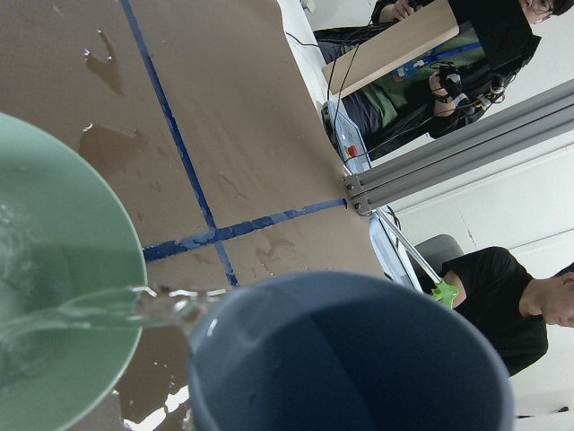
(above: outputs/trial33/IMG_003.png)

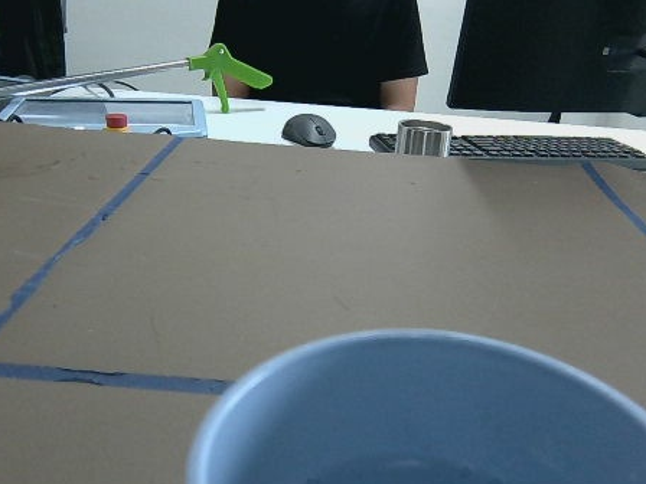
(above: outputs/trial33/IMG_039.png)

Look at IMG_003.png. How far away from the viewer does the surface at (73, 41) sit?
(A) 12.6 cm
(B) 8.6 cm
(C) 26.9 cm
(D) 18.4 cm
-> (C)
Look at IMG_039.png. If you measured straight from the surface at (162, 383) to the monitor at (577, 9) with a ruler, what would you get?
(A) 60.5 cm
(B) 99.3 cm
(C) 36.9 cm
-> (A)
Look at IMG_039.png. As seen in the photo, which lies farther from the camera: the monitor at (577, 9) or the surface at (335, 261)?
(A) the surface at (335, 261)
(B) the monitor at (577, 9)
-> (B)
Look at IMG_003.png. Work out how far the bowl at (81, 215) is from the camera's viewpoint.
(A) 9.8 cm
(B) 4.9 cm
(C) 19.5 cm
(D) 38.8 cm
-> (C)
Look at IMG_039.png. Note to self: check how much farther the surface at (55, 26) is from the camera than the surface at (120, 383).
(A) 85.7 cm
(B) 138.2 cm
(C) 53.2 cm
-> (B)
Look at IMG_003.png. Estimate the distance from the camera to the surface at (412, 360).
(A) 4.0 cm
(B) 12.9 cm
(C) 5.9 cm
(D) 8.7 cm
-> (B)
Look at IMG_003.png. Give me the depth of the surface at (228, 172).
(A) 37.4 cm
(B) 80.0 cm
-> (A)
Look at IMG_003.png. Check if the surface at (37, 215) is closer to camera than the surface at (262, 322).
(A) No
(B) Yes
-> (A)
